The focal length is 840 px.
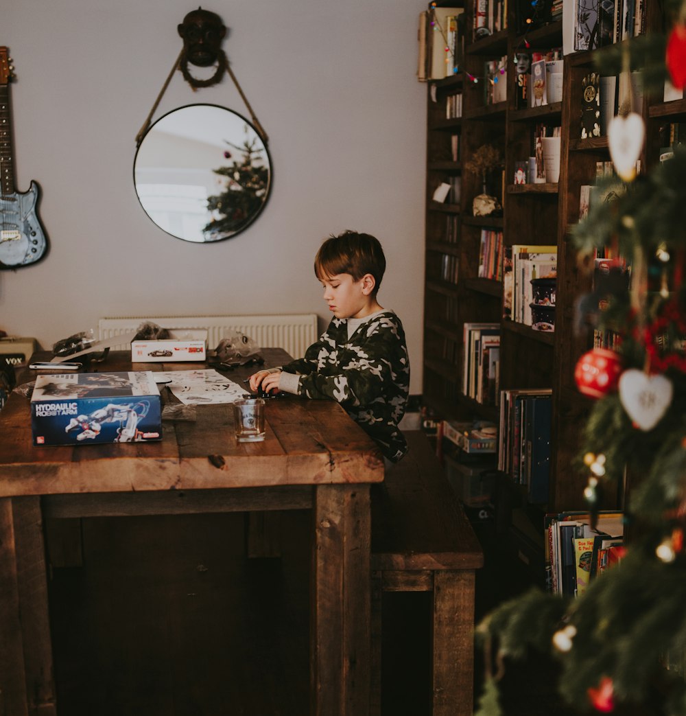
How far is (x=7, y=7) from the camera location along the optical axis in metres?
4.01

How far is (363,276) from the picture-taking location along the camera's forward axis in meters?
2.31

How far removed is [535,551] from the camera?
2.81 meters

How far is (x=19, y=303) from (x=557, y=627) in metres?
3.81

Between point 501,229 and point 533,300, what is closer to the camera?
point 533,300

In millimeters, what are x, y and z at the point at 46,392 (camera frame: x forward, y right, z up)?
(1703, -602, -70)

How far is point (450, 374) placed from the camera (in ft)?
13.7

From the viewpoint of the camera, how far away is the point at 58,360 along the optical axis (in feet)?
8.48

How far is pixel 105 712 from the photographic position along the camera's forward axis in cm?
205

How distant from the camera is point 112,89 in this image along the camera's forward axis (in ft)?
13.6

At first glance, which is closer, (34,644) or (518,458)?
(34,644)

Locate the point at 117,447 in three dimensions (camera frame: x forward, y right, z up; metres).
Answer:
(1.60, -0.43, -0.17)

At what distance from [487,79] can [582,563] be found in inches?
84.1

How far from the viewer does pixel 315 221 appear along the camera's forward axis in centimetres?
446

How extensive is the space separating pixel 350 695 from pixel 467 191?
2583mm

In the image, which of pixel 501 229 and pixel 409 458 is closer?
pixel 409 458

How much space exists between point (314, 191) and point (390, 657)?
274 cm

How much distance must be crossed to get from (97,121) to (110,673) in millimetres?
2870

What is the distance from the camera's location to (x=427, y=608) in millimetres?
2615

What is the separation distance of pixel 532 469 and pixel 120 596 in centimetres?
145

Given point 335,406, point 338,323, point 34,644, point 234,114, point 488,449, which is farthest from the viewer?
point 234,114

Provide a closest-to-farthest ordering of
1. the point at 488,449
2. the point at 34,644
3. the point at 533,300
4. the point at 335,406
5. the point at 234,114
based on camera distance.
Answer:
the point at 34,644, the point at 335,406, the point at 533,300, the point at 488,449, the point at 234,114

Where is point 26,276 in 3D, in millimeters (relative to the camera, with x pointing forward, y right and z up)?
(4230, -1599, 412)
